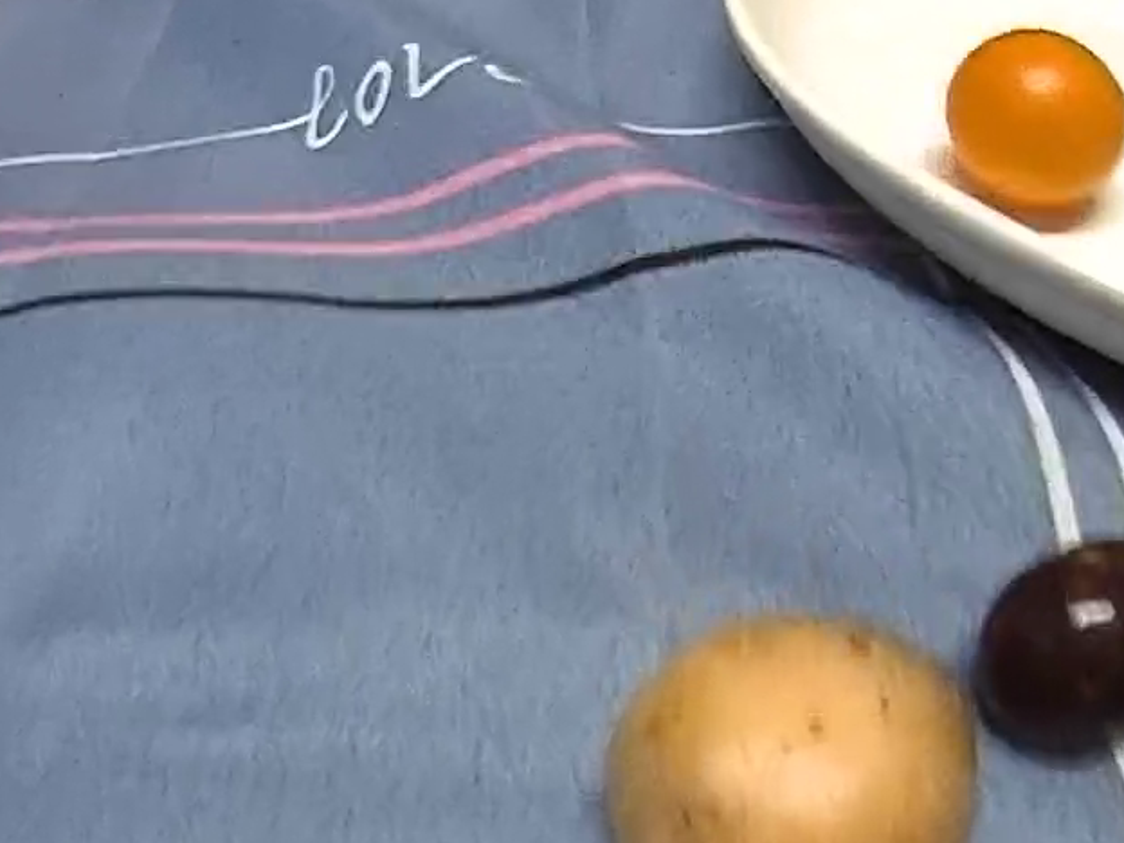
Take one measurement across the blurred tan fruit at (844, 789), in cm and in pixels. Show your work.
True span ≈ 4.4 cm
Edge pixels: (602, 789), (977, 789)
Span in the image = 977 − 602 = 375 px
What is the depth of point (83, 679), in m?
0.16
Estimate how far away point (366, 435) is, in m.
0.19
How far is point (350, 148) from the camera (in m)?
0.24
